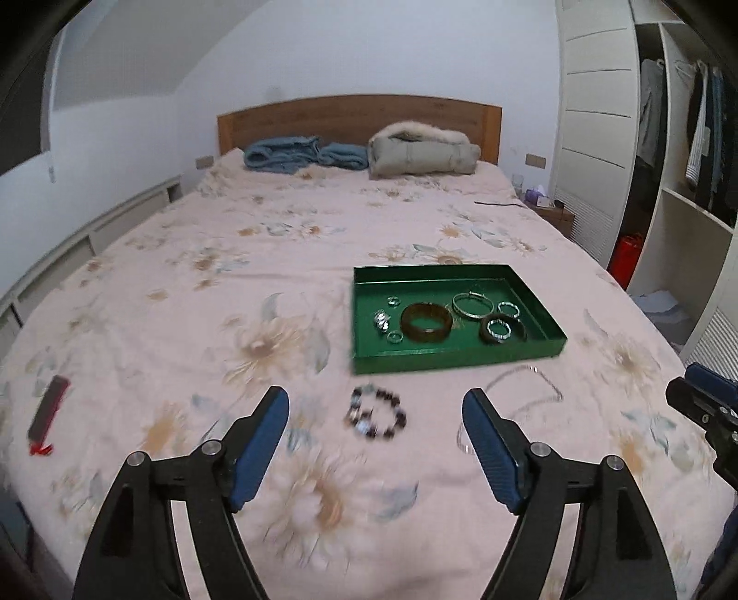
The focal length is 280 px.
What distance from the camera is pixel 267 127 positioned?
1.436 meters

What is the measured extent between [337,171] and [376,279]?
40.96 inches

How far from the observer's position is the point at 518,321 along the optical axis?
0.396m

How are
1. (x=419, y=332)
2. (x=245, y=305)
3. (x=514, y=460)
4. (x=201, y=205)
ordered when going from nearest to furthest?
(x=514, y=460) → (x=419, y=332) → (x=245, y=305) → (x=201, y=205)

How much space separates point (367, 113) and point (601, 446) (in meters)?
1.818

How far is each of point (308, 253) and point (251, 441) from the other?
0.553m

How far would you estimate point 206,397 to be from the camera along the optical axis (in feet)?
0.951

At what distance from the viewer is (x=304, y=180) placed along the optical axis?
1244mm

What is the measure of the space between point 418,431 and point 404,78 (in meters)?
1.833

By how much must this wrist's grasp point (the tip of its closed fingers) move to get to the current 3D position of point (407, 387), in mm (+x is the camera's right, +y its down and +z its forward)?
(38, 50, 190)

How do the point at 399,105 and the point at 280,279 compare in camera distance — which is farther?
the point at 399,105

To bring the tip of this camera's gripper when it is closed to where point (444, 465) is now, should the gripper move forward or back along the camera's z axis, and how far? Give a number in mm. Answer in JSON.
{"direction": "forward", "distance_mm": 112}

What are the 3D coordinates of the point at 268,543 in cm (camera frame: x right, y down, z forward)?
(-9.1, 19.5, 17.0)

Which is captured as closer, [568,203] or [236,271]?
[236,271]

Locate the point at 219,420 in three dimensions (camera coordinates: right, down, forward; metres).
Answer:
(-0.173, 0.118, 0.267)

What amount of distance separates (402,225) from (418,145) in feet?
2.319

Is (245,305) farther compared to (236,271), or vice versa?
(236,271)

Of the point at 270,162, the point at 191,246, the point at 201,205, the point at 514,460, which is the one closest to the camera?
the point at 514,460

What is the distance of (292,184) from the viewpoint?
47.85 inches

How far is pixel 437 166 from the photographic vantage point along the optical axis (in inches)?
46.09

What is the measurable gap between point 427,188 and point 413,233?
0.519m

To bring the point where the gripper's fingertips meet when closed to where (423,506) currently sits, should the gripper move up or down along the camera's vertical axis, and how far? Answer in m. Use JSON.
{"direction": "down", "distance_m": 0.137}

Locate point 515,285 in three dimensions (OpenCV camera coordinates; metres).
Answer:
(0.258, -0.052, 0.478)

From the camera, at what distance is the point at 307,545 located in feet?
0.572

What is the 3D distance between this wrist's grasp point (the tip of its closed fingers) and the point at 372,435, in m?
0.165

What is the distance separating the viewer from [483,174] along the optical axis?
4.048 ft

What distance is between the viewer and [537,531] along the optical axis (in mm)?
43
